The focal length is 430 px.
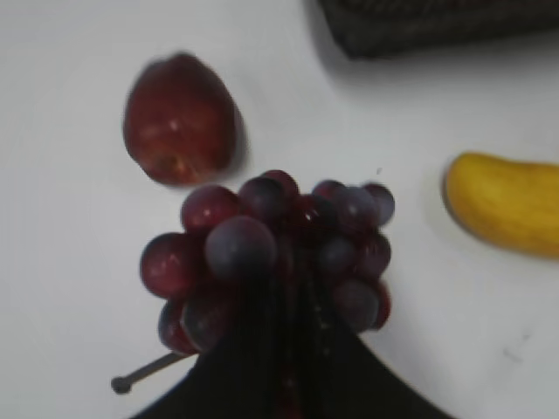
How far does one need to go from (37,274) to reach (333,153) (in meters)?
0.243

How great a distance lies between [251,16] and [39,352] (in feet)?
1.055

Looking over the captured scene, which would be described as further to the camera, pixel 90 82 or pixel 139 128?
pixel 90 82

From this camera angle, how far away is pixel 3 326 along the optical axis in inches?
12.60

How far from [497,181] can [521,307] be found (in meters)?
0.107

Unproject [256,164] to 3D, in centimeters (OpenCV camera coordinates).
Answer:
(-2.0, -2.6, 33.8)

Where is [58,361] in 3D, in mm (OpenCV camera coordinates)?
(-46, 34, 89)

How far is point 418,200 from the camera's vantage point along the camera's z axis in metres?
0.338

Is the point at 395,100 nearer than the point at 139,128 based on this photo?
No

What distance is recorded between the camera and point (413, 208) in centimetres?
33.7

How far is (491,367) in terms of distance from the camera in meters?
0.102

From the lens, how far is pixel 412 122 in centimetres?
34.5

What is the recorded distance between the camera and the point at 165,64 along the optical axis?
294 millimetres

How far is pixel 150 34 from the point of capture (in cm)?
34.7

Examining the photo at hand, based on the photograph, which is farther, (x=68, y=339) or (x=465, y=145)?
(x=465, y=145)

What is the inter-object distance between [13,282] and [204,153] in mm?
183

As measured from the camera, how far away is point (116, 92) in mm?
342
